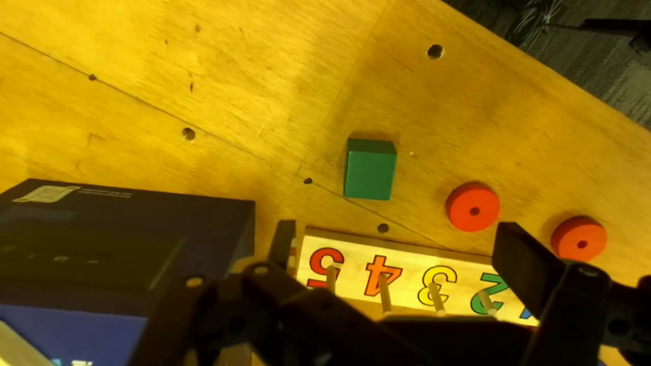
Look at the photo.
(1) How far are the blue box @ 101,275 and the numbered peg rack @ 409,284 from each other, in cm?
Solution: 21.1 cm
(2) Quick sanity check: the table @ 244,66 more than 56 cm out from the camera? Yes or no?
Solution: no
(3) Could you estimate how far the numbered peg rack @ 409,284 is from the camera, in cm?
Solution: 29.5 cm
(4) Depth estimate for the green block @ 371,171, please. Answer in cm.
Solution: 24.0 cm
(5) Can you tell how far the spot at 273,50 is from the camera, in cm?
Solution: 23.5 cm
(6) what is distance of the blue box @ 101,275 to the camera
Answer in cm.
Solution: 19.3 cm
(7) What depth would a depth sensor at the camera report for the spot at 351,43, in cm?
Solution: 23.1 cm
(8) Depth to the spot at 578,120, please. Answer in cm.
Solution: 24.6 cm
